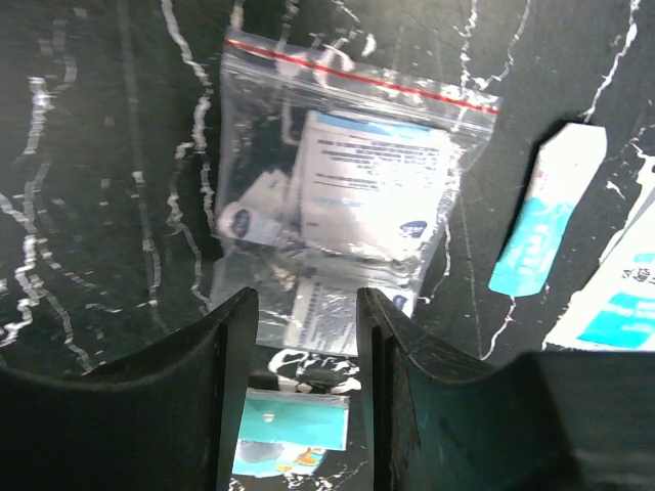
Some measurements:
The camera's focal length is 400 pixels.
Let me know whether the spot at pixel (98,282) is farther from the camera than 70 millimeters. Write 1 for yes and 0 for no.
1
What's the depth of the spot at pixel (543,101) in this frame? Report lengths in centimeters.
The camera is 13.3 centimeters from the spot at pixel (543,101).
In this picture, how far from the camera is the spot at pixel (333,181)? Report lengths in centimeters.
I'd estimate 14.4 centimeters.
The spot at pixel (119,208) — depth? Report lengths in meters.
It's roughly 0.148 meters from the lens.
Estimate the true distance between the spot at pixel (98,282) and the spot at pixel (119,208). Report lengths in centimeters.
About 3.9 centimeters apart.
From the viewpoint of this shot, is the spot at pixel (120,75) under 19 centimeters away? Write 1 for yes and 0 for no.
1
